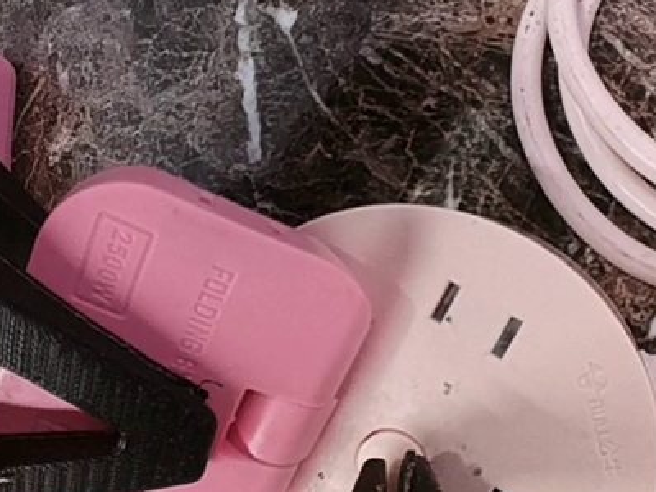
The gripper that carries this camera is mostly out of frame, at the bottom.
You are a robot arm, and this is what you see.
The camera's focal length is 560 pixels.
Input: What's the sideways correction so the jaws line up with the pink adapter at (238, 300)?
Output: 0.9 inches to the left to line up with the pink adapter at (238, 300).
